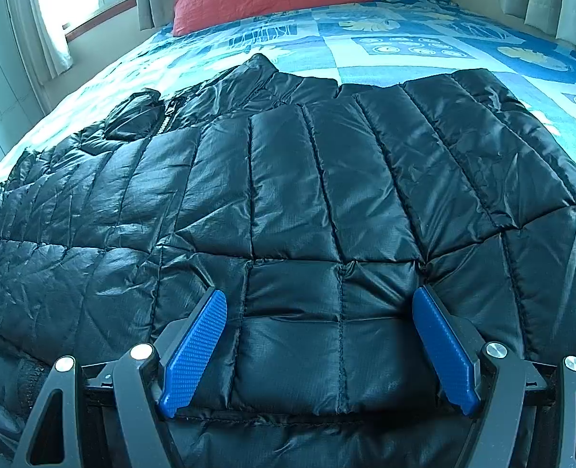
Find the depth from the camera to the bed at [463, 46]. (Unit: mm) The depth is 351 millimeters.
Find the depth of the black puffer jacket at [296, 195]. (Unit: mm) The depth is 148 millimeters.
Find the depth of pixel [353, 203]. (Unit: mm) The depth is 138 millimeters.
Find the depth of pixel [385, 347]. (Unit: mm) The depth is 97 millimeters.
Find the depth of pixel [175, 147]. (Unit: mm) The depth is 198 millimeters.
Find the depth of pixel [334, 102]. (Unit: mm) The depth is 193 millimeters.
